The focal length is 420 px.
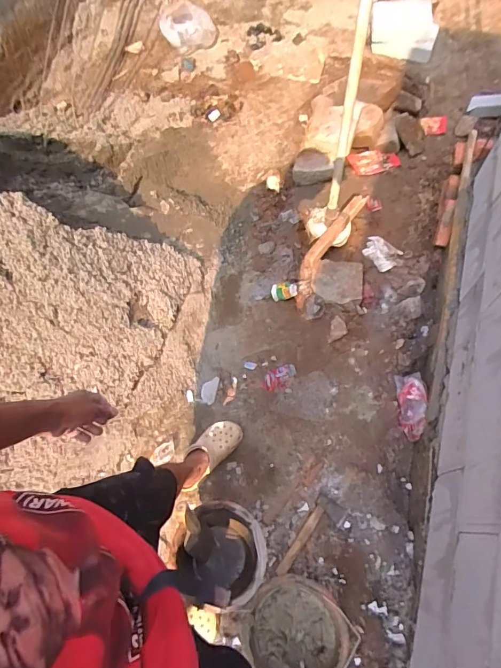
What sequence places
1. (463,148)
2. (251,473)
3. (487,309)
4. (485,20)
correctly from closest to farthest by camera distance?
(487,309)
(251,473)
(463,148)
(485,20)

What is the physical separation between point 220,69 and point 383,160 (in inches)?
36.84

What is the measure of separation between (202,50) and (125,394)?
5.689 ft

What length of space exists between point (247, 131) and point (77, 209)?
0.869 metres

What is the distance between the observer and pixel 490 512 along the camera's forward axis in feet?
2.756

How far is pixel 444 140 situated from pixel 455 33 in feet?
1.844

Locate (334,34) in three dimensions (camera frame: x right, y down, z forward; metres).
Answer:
(0.414, -1.474, 2.059)

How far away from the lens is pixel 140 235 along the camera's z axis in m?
1.520

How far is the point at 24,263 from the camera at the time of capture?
1.095 metres

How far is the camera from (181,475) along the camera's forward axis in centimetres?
122.3

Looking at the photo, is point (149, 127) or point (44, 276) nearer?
point (44, 276)

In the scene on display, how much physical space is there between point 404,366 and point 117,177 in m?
1.347

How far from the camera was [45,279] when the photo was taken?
1122 millimetres

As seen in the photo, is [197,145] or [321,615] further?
[197,145]

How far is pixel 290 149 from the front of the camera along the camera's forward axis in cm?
180.8

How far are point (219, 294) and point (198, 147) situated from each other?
0.735 meters

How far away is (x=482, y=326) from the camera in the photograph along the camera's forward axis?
1.144m

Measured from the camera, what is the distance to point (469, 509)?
937 mm

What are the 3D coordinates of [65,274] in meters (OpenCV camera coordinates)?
(-0.514, -0.165, 1.162)

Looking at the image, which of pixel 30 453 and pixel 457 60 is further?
pixel 457 60

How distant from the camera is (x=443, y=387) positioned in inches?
51.17

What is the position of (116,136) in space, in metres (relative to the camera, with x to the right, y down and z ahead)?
(-0.550, -0.812, 1.720)

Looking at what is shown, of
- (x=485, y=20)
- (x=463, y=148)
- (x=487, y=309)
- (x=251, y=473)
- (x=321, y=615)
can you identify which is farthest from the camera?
(x=485, y=20)
